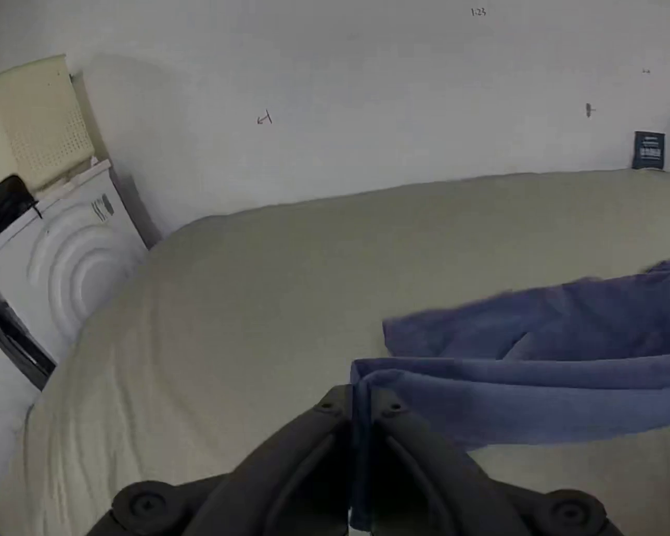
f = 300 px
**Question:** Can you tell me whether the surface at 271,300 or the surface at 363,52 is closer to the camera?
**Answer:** surface at 271,300

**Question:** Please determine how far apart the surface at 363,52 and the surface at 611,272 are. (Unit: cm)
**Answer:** 73.6

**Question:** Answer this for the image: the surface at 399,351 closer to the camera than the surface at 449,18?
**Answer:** yep

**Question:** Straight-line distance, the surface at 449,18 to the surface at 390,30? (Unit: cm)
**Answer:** 15.7

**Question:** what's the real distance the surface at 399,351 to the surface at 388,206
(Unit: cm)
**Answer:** 44.0

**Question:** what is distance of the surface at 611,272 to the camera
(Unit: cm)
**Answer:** 31.8

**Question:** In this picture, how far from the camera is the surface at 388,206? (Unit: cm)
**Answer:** 68.6

